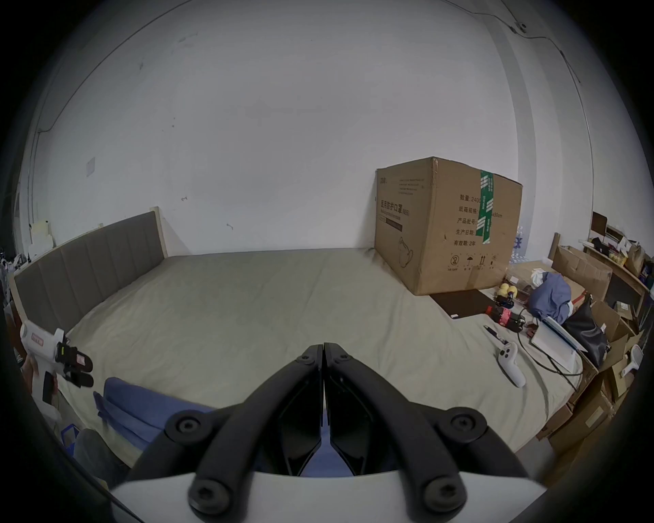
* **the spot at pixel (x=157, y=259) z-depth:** 1006 mm
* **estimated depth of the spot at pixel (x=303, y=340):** 472 mm
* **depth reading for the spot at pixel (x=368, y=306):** 609 mm
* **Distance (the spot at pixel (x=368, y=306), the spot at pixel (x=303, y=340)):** 244 mm
